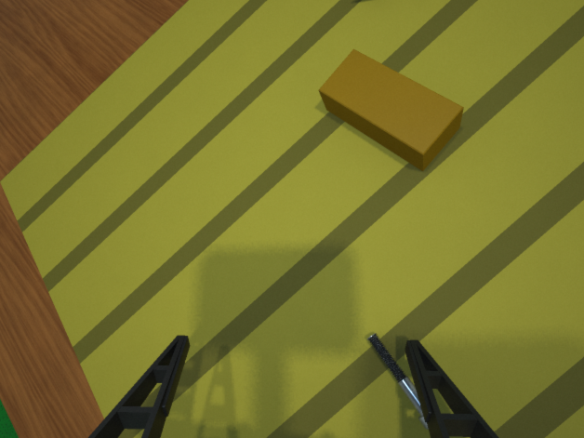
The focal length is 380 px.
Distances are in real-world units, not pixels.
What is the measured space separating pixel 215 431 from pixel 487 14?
235mm

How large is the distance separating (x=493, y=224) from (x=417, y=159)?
0.042 metres

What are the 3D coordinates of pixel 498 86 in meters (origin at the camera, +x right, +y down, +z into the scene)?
(0.095, -0.060, 0.173)

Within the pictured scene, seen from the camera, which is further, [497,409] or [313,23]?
[313,23]

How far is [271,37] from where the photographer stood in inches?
8.78

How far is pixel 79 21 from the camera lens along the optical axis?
0.940ft

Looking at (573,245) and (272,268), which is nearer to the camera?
(573,245)

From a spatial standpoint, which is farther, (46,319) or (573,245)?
(46,319)

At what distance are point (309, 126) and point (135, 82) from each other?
12.9cm

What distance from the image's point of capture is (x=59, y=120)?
0.862 ft

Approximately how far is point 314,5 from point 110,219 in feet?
0.567

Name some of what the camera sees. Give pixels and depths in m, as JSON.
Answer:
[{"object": "bolt", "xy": [399, 376], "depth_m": 0.148}, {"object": "block", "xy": [391, 109], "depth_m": 0.166}]

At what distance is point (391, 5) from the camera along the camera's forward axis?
0.667 ft

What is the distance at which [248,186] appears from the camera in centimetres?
20.0

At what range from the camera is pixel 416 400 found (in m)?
0.143

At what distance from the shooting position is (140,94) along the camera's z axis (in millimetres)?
243

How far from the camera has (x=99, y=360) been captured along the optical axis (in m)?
0.198

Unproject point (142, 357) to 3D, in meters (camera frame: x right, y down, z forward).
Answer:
(-0.076, 0.070, 0.191)
